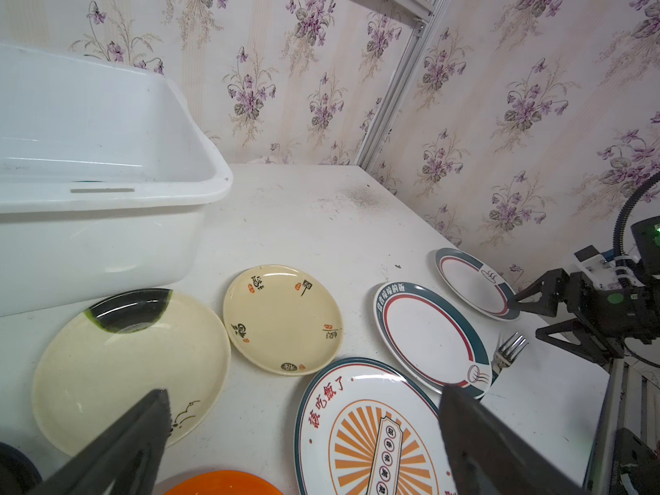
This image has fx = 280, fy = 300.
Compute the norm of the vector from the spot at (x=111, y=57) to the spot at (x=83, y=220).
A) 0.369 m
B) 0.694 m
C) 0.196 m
A) 0.369 m
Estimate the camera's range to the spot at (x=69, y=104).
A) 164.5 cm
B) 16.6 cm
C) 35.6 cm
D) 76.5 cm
C) 35.6 cm
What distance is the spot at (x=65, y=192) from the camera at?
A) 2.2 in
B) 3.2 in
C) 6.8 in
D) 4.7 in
C) 6.8 in
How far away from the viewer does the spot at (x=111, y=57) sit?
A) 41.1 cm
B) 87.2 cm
A) 41.1 cm
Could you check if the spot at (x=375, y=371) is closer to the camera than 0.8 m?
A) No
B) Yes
B) Yes
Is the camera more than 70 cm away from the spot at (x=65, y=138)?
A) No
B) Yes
A) No
